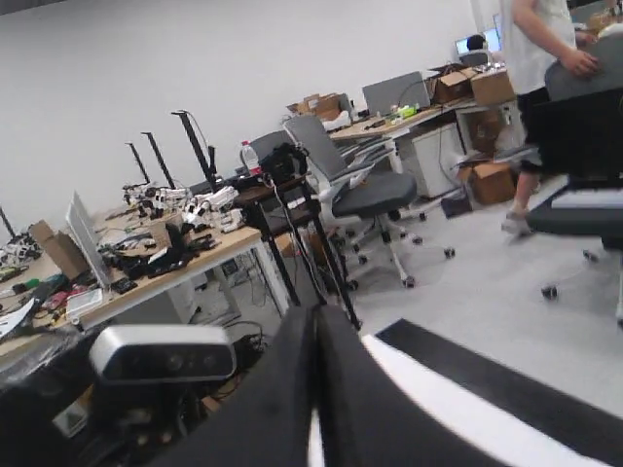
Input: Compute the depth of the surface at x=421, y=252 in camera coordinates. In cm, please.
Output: approximately 303.4 cm
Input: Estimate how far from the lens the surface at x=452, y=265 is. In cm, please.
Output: approximately 270.7 cm
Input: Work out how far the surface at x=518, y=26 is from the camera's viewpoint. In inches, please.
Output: approximately 85.3 in
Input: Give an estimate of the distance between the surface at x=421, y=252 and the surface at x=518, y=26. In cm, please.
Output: approximately 141.6 cm
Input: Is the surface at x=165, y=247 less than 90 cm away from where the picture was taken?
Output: no
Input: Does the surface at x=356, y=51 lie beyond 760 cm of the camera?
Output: no
